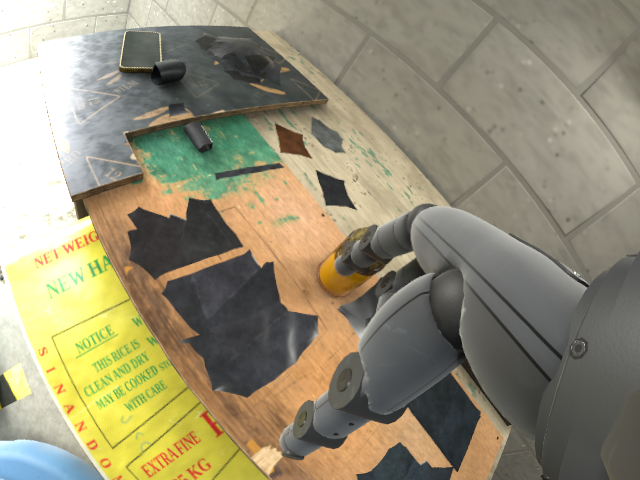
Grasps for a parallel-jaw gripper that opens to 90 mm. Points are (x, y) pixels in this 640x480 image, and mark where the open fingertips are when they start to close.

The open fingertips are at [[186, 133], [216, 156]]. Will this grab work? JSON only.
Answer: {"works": false, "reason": "finger_hits_object"}

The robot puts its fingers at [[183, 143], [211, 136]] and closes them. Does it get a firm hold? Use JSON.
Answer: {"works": true}

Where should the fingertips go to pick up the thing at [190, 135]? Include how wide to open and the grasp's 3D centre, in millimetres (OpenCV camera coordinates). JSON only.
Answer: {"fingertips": [[183, 142], [210, 136]], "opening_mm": 46, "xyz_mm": [-176, -145, 414]}

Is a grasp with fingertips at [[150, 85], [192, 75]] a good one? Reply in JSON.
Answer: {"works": true}

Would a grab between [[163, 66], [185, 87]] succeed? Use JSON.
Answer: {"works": true}

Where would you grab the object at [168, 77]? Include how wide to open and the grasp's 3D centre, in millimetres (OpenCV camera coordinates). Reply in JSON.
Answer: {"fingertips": [[146, 81], [191, 74]], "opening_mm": 87, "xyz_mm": [-250, -271, 435]}

